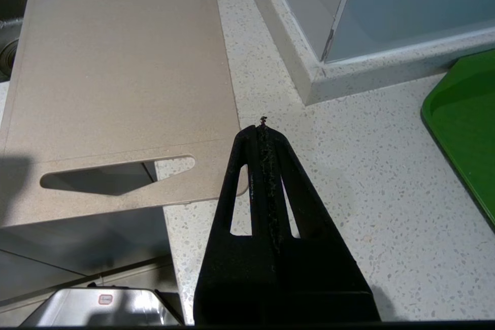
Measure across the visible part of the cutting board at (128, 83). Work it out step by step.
Actual size ≈ 25.0 cm
Endpoints: (6, 99), (229, 70)
Size in pixels = sqrt((229 - 6)^2 + (99 - 70)^2) = 225 px
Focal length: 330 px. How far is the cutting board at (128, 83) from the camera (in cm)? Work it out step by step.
Depth = focal length * actual size / size in pixels = 330 * 25.0 / 225 = 36.7 cm
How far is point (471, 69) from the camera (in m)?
0.341
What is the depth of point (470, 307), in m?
0.258
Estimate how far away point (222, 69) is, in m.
0.374
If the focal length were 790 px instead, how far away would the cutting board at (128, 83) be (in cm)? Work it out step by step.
Depth = focal length * actual size / size in pixels = 790 * 25.0 / 225 = 87.8 cm
